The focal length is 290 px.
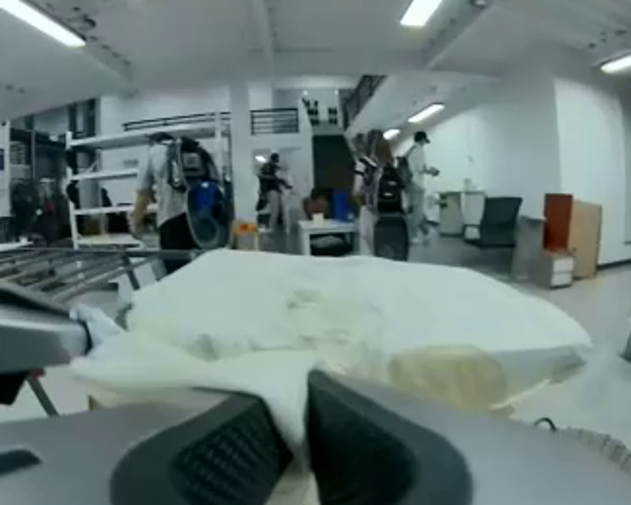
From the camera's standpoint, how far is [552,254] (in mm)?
2579

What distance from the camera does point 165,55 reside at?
2.907m

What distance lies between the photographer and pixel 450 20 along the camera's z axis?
7.803ft

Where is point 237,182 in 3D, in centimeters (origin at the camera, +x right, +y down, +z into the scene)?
(-95.2, -84.0, 339.3)

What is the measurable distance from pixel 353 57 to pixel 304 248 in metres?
2.571

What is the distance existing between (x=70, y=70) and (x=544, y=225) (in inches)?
246.71

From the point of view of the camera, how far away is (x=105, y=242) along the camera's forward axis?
3.056 m

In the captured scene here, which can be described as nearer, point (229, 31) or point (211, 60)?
point (229, 31)

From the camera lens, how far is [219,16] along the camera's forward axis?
7.504ft

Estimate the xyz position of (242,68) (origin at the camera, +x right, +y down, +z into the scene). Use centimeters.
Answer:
(-89.9, -227.5, 314.6)

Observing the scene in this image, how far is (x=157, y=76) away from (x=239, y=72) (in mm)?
1114

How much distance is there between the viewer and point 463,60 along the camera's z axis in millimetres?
3225

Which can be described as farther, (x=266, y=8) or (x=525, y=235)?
(x=525, y=235)

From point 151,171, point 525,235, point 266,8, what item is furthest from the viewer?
point 525,235

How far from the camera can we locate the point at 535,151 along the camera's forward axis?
3050 millimetres

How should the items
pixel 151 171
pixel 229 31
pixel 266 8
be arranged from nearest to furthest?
pixel 151 171 < pixel 266 8 < pixel 229 31

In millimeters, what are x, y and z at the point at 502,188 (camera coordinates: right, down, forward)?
(2714, -886, 3763)

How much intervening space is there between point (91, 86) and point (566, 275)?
6.281 metres

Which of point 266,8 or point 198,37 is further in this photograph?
point 198,37

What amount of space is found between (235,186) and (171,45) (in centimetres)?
189.3

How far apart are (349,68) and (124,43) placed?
8.950ft

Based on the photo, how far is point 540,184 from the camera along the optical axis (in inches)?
119.75

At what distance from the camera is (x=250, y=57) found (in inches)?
122.60
